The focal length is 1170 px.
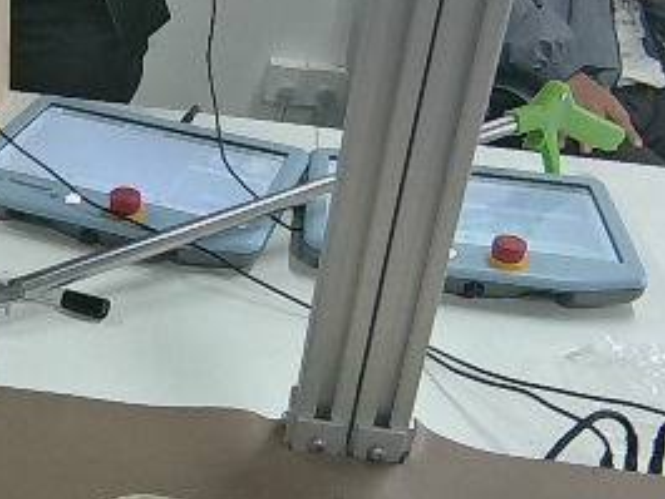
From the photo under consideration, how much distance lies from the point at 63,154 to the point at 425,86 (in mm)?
634

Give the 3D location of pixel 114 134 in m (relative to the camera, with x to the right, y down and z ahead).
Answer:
(-0.220, -0.117, 1.163)

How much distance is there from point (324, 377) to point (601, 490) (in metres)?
0.169

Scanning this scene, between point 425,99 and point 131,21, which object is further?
point 131,21

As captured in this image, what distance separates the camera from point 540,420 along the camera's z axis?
896 millimetres

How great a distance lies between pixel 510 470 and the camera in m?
0.672

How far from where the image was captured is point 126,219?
1.006 metres

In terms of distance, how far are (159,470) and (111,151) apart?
1.851 feet

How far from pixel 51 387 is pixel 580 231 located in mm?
533

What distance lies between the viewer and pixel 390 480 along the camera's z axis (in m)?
0.645

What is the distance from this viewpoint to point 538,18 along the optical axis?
76.92 inches

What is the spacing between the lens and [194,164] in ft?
3.692

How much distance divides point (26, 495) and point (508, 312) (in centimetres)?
54.1

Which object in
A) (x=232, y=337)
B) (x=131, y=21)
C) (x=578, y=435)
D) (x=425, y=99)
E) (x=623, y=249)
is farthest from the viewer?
(x=131, y=21)

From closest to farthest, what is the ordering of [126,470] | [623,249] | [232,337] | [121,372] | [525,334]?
1. [126,470]
2. [121,372]
3. [232,337]
4. [525,334]
5. [623,249]

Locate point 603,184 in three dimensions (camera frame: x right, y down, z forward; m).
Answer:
(0.267, -0.065, 1.212)

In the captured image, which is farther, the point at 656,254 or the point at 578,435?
the point at 656,254

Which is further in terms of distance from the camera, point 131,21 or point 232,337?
point 131,21

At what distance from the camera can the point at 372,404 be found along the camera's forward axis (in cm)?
63.3

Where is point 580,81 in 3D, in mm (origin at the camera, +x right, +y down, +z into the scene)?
(392, -270, 1937)

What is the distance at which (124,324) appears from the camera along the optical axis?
92.1 cm

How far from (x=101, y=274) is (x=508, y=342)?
34.1cm

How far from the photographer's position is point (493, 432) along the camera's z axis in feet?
2.870
